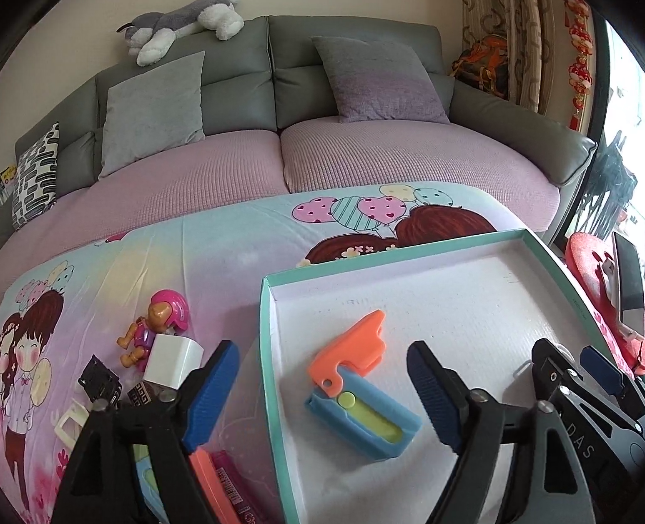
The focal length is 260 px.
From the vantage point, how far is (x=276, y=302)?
0.22 metres

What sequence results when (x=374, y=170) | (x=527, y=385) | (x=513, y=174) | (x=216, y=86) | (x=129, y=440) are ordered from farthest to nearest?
1. (x=216, y=86)
2. (x=513, y=174)
3. (x=374, y=170)
4. (x=527, y=385)
5. (x=129, y=440)

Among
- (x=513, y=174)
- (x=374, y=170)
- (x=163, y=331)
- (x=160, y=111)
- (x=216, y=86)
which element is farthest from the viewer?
(x=216, y=86)

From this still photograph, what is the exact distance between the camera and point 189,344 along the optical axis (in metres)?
0.17

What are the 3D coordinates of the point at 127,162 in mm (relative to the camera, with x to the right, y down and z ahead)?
(-615, -327, 593)

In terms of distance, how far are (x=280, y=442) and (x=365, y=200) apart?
295 millimetres

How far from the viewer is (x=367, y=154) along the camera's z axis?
475 millimetres

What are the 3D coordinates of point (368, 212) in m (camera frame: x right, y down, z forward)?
(0.057, -0.062, 0.312)

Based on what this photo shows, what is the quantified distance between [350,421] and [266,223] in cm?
24.3

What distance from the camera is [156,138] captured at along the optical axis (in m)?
0.60

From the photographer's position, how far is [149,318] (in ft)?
0.57

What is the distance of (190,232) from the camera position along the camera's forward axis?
305mm

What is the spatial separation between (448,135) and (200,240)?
2.277 ft

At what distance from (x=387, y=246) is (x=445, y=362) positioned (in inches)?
5.42

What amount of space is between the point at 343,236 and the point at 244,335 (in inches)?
5.87

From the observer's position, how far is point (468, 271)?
22.8 cm

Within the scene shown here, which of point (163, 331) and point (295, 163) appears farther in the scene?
point (295, 163)

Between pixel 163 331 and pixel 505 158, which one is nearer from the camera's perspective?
pixel 163 331

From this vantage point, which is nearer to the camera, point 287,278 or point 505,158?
point 287,278

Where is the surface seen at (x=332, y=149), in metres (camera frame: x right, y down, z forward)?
(0.021, -0.240, 0.506)

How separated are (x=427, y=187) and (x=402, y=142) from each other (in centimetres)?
22.4

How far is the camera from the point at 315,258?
258 millimetres

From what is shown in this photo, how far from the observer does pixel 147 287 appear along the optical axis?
0.24m
